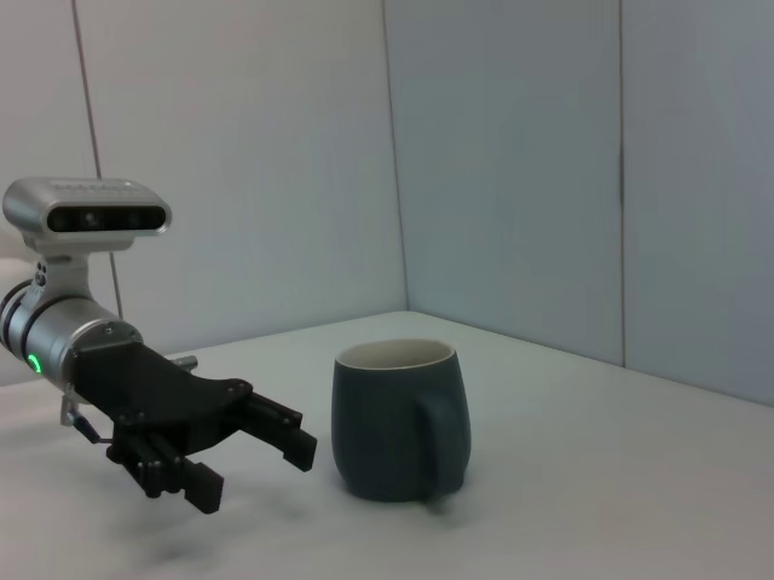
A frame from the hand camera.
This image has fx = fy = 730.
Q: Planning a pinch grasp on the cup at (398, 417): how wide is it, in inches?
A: around 3.4 inches
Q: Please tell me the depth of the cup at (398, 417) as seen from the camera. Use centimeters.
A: around 44.2 centimeters
